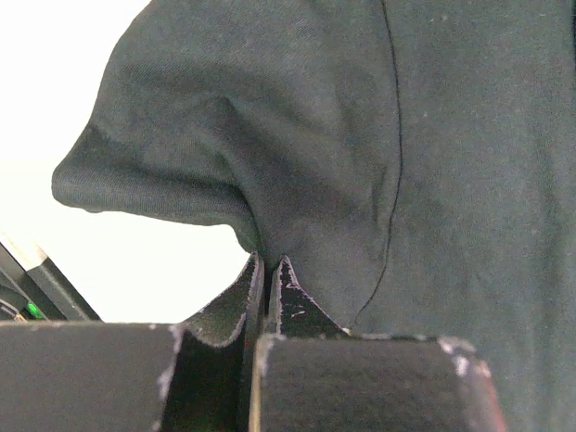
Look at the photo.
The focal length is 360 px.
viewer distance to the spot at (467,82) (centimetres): 16.0
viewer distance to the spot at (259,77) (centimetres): 14.8
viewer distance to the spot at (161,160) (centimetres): 16.0
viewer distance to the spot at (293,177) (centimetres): 16.8
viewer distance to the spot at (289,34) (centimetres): 14.2
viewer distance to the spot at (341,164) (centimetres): 16.7
